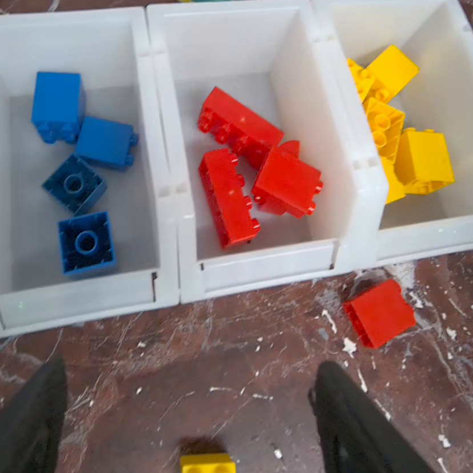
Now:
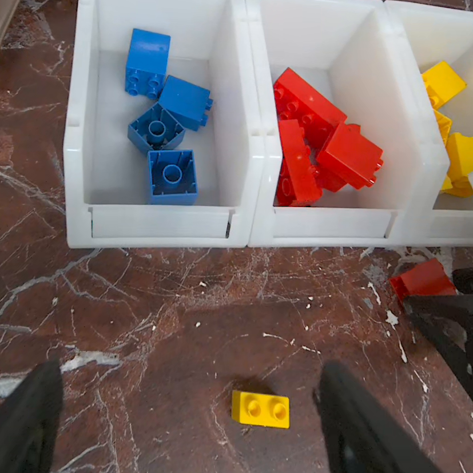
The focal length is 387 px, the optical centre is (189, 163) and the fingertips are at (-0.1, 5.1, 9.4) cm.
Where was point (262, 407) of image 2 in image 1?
out of view
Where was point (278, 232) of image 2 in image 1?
[210, 285]
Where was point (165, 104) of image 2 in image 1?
[81, 152]
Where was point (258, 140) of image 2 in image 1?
[167, 201]
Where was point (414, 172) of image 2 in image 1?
[351, 199]
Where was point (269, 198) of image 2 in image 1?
[191, 256]
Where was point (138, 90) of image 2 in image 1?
[55, 137]
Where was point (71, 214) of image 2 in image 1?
out of view
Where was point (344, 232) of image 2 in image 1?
[284, 271]
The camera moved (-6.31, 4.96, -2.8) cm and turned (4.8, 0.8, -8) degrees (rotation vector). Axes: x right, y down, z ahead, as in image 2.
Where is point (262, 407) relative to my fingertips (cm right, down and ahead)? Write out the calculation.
Same point in image 1: out of view, so can't triangulate
Depth by eye: about 23.8 cm
Right of the camera: about 4.5 cm
Down from the camera: about 14.1 cm
Offset = (right, down, depth) - fingertips = (4.5, 14.1, 23.8) - (-0.1, 5.1, 9.4) = (4.6, 9.0, 14.4) cm
Between the fingers? no
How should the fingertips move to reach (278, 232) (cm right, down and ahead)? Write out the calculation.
Same point in image 1: (210, 285)
Lens distortion: small
With the camera's turn undone = (210, 285) rotated by (-4.8, -0.8, 8) degrees = (185, 323)
Disparity in x = 185 - 278 = -93 px
Pixels from centre = 185 - 189 = -4 px
Depth = (focal length * move right - pixels from centre * move ahead) / disparity = (387 * (-6.31) - (-4) * (-2.8)) / (-93) = (-2441.97 - 11.2) / (-93) = -2453.17 / (-93) = 26.4 cm
Right of the camera: about 6.1 cm
Down from the camera: about 4.4 cm
Offset = (right, down, depth) - fingertips = (6.1, 4.4, 26.4) - (-0.1, 5.1, 9.4) = (6.2, -0.7, 17.0) cm
Between the fingers? no
